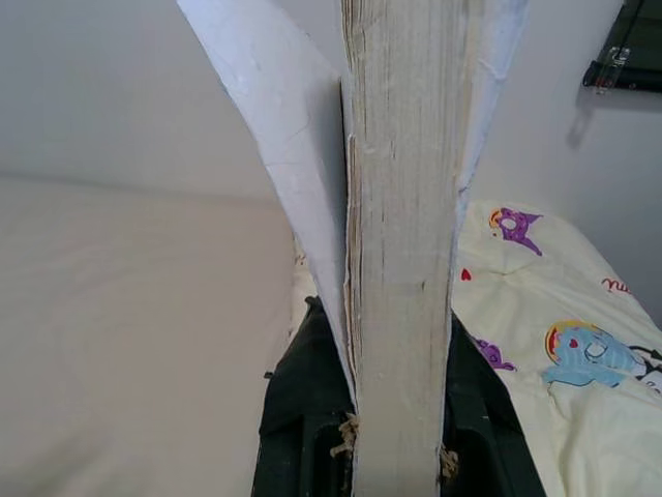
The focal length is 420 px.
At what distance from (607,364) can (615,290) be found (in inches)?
9.20

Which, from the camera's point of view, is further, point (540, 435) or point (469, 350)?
point (540, 435)

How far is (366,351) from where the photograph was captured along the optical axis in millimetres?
64

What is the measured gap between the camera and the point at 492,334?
60.5cm

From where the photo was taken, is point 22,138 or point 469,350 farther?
point 22,138

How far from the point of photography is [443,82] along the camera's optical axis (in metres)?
0.062

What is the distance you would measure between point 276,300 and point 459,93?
63.4cm

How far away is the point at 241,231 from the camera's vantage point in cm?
83.0

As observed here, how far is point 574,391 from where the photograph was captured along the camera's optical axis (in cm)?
44.9

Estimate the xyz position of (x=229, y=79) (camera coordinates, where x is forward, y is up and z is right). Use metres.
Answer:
(0.070, 0.027, -0.017)

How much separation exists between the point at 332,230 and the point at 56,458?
521 millimetres

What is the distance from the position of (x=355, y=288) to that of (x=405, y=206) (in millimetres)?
15

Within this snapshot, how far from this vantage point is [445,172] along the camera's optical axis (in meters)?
0.062

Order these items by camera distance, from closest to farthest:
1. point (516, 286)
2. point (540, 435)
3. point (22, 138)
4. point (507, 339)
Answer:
point (540, 435) < point (507, 339) < point (516, 286) < point (22, 138)

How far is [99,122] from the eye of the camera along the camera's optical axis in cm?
84.5

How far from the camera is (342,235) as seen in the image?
0.070m

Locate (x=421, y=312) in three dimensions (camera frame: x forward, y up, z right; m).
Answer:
(0.063, -0.010, 0.013)

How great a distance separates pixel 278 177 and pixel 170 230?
804mm

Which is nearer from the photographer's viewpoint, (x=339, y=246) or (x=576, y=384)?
(x=339, y=246)

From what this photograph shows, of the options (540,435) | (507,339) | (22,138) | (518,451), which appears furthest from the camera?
(22,138)

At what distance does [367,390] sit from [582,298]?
77.8cm

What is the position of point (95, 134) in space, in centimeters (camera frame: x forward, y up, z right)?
(85.8, 22.5, -48.4)

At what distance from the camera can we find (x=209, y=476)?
0.439m
